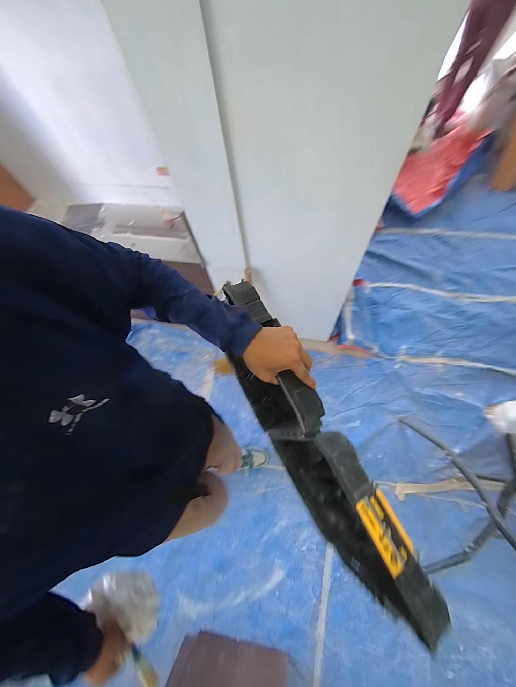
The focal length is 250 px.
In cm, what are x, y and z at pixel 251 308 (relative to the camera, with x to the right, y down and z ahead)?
(-1.2, -6.8, 47.5)

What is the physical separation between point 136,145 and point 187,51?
55.8 cm

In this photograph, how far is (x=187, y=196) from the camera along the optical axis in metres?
1.237

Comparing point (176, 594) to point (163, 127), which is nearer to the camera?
point (163, 127)

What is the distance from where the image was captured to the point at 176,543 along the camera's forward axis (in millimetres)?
1249

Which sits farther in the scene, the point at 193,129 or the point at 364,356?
the point at 364,356

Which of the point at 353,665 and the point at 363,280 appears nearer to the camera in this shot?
the point at 353,665

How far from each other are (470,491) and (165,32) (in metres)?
2.074

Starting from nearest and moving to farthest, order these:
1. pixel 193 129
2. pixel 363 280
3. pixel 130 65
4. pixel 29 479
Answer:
pixel 29 479 → pixel 130 65 → pixel 193 129 → pixel 363 280

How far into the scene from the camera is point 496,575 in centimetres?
112.0

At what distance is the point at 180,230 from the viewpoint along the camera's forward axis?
1.207 meters

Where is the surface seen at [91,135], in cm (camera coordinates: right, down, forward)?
(-72.4, -91.0, 108.1)

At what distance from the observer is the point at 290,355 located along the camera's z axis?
378mm

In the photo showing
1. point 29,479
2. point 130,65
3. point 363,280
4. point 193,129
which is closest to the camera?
point 29,479

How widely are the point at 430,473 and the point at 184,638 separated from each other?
1.389m

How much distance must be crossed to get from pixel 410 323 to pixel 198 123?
156.2cm

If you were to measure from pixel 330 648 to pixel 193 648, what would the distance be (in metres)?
0.592

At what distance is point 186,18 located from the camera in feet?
1.755

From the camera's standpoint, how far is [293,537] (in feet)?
4.014

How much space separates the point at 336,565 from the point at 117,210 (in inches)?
83.23

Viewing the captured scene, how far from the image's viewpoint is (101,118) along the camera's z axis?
3.267 ft

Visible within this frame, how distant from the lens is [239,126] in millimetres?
847

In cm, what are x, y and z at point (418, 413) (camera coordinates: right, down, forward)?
(91.5, 39.8, 141.7)
